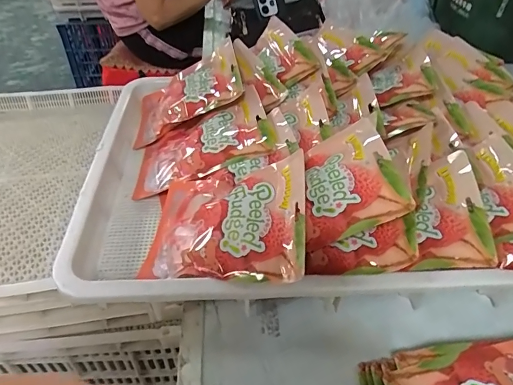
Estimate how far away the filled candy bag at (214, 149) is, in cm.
60.8
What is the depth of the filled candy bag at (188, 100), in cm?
67.9
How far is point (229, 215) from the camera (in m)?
0.459
